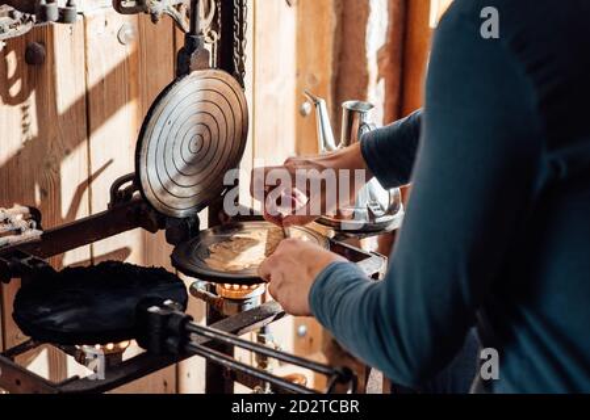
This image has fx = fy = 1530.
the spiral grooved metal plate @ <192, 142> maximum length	0.6 ft
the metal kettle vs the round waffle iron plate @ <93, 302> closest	the round waffle iron plate
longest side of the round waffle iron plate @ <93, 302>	0.7 ft
